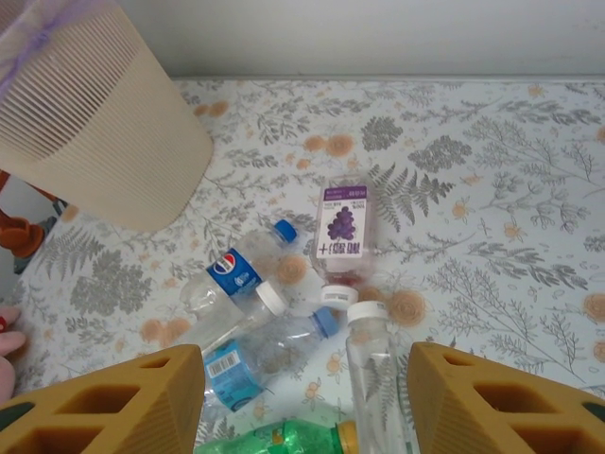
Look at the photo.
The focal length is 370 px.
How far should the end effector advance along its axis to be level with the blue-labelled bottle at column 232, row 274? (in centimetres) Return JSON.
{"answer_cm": 28.8}

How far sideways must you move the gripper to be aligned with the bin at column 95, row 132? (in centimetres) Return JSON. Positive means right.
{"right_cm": -23.9}

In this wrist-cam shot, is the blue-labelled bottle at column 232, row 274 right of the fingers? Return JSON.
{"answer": false}

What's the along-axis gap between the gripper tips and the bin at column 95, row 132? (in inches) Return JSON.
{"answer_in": 14.1}

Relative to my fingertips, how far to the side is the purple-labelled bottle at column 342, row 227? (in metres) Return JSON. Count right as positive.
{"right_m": 0.044}

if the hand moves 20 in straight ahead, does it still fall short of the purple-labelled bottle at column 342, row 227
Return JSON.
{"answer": false}

